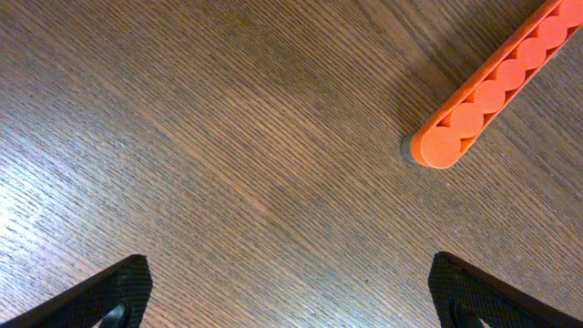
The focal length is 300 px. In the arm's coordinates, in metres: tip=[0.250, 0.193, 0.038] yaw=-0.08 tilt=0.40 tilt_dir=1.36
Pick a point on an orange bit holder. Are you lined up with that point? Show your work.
Orange bit holder: pixel (435, 146)
Spot straight below the gripper: (284, 226)
Offset right in the image ≈ 0.063 m
Offset up in the image ≈ 0.040 m
Image right, in the arm's axes = (cos(yaw), sin(yaw)) = (cos(-0.08), sin(-0.08)) = (0.997, -0.080)
Image up, in the arm's axes = (-sin(yaw), cos(yaw)) = (0.080, 0.997)
Move = offset right * image right + offset up * image up = 0.063 * (0.997, -0.080) + 0.040 * (0.080, 0.997) = (0.066, 0.035) m
Target = tip + move = (0.250, 0.193) + (0.066, 0.035) = (0.316, 0.228) m
Distance to move = sqrt(0.066^2 + 0.035^2) = 0.075 m
Lined up (within 0.02 m)? 0.075 >= 0.02, so no
